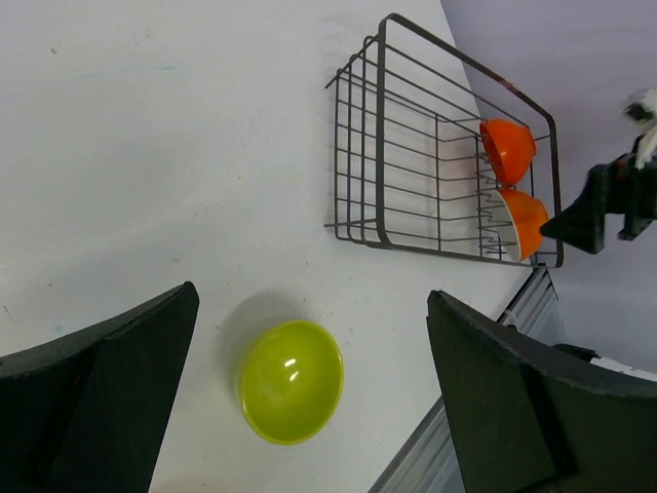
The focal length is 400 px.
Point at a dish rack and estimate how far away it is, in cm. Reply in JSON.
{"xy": [414, 177], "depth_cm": 58.6}
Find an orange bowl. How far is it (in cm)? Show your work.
Position in the image: (509, 144)
Endpoints: (499, 119), (522, 176)
Apparent size = √((522 − 499)² + (176 − 119)²) = 61 px
Real size ≈ 9.0 cm
Depth = focal length × real size ÷ apparent size = 400 × 9.0 ÷ 61 = 59.0 cm
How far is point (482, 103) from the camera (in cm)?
71.9
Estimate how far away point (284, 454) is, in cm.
41.9
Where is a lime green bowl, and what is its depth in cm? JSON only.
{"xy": [291, 374], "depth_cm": 40.9}
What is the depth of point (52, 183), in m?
0.314
